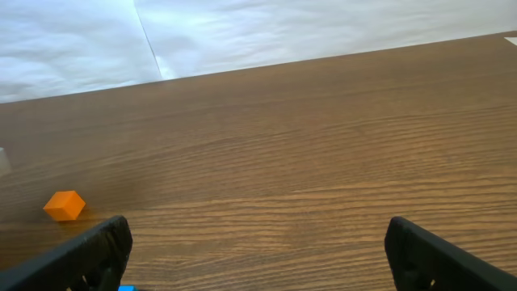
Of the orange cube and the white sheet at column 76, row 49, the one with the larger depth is the white sheet.
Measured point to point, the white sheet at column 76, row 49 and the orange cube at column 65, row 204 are 17 inches apart.
